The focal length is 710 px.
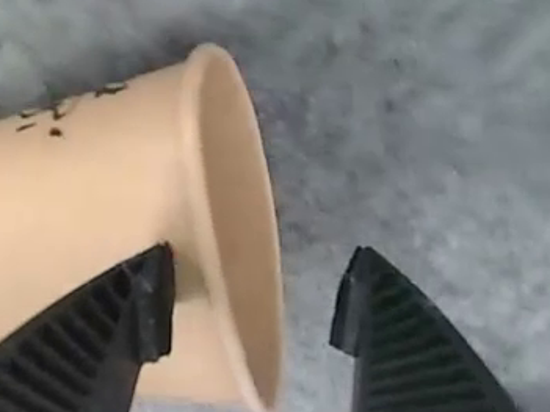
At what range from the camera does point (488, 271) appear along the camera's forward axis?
197 millimetres

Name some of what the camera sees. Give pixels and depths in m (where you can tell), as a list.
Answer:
- grey table [503,16]: 0.160 m
- paper cup [35,252]

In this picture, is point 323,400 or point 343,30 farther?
point 323,400

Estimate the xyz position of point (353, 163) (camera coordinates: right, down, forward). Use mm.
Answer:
(19, -10, 177)

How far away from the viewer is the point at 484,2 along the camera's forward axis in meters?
0.16

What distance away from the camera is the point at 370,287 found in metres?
0.12

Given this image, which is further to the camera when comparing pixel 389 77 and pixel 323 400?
pixel 323 400

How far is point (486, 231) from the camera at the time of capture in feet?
0.62

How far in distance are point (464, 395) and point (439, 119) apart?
0.290 ft

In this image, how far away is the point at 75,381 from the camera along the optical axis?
9.5cm

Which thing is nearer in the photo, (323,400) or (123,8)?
(123,8)

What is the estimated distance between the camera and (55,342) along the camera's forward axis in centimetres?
10.1

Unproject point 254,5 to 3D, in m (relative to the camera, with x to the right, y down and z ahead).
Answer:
(-0.004, -0.044, 0.154)

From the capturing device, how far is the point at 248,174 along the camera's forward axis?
0.568 ft

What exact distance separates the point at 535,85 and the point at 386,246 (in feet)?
0.17

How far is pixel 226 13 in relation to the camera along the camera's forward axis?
155 mm

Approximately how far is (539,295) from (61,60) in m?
0.14

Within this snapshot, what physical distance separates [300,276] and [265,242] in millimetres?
17
